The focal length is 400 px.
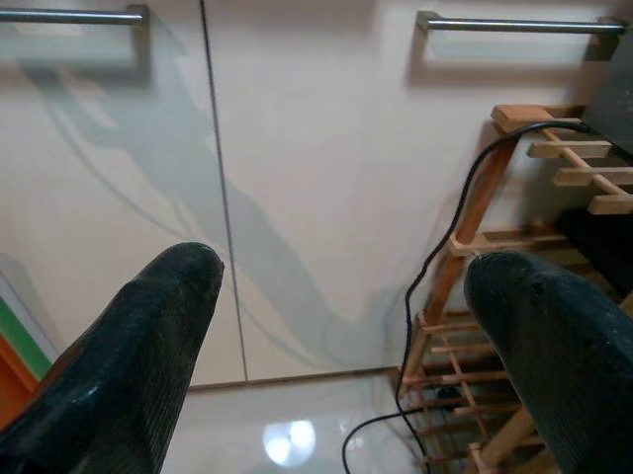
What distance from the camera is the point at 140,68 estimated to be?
0.365 metres

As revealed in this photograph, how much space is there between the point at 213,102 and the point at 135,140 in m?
0.092

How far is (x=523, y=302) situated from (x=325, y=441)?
0.817 metres

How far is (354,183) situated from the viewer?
478mm

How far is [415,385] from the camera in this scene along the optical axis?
2.578 ft

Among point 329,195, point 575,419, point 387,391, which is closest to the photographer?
point 575,419

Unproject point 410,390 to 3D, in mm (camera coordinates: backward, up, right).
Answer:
(-802, -314, 190)

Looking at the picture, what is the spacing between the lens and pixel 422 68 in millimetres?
395

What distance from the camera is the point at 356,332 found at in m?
0.696

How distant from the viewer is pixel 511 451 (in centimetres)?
46.6

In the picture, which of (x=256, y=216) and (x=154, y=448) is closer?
(x=154, y=448)

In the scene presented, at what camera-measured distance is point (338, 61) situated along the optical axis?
38.2 centimetres

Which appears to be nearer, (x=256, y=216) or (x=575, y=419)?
(x=575, y=419)

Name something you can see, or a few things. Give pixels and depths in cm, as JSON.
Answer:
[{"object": "cabinet doors", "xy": [316, 148], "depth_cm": 44.2}]

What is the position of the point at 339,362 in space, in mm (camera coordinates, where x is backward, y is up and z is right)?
(-766, -247, 46)

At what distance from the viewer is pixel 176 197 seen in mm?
463

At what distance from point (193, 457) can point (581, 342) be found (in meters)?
0.873
